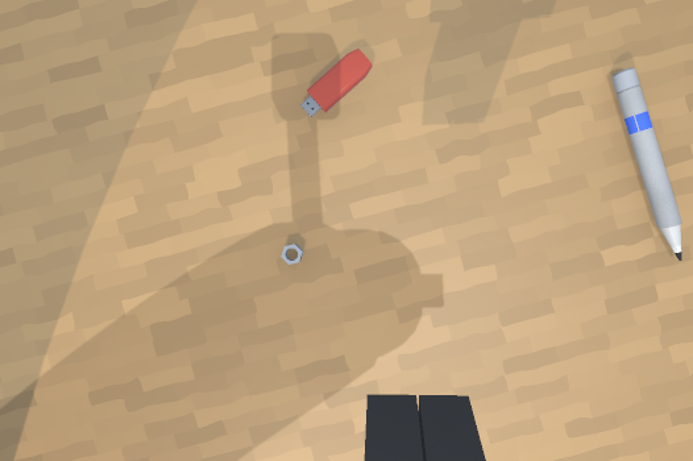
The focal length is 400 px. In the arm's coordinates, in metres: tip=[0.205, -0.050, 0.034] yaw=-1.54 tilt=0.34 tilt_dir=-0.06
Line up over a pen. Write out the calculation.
Pen: pixel (648, 157)
Going straight down, the gripper lands at: (394, 323)
Error right in the image ≈ 0.128 m
Error up in the image ≈ 0.085 m
Image right, in the arm's axes = (cos(yaw), sin(yaw)) = (cos(-1.54), sin(-1.54)) = (0.031, -1.000)
Image up, in the arm's axes = (-sin(yaw), cos(yaw)) = (1.000, 0.031)
Move = error right × image right + error up × image up = 0.128 × (0.031, -1.000) + 0.085 × (1.000, 0.031) = (0.089, -0.125) m
Goal = tip + move = (0.205, -0.050) + (0.089, -0.125) = (0.294, -0.175) m
Distance to move = √(0.089² + (-0.125)²) = 0.153 m
Already lined up (within 0.02 m)? 0.153 ≥ 0.02, so no
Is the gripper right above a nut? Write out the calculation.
Nut: pixel (286, 257)
Going straight down, the gripper lands at: (394, 323)
Error right in the image ≈ -0.056 m
Error up in the image ≈ 0.036 m
Image right, in the arm's axes = (cos(yaw), sin(yaw)) = (cos(-1.54), sin(-1.54)) = (0.031, -1.000)
Image up, in the arm's axes = (-sin(yaw), cos(yaw)) = (1.000, 0.031)
Move = error right × image right + error up × image up = -0.056 × (0.031, -1.000) + 0.036 × (1.000, 0.031) = (0.034, 0.057) m
Goal = tip + move = (0.205, -0.050) + (0.034, 0.057) = (0.239, 0.007) m
Distance to move = √(0.034² + 0.057²) = 0.066 m
Lined up (within 0.02 m)? 0.066 ≥ 0.02, so no
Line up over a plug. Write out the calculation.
Plug: pixel (337, 82)
Going straight down, the gripper lands at: (394, 323)
Error right in the image ≈ -0.028 m
Error up in the image ≈ 0.124 m
Image right, in the arm's axes = (cos(yaw), sin(yaw)) = (cos(-1.54), sin(-1.54)) = (0.031, -1.000)
Image up, in the arm's axes = (-sin(yaw), cos(yaw)) = (1.000, 0.031)
Move = error right × image right + error up × image up = -0.028 × (0.031, -1.000) + 0.124 × (1.000, 0.031) = (0.123, 0.032) m
Goal = tip + move = (0.205, -0.050) + (0.123, 0.032) = (0.328, -0.018) m
Distance to move = √(0.123² + 0.032²) = 0.127 m
Already lined up (within 0.02 m)? 0.127 ≥ 0.02, so no
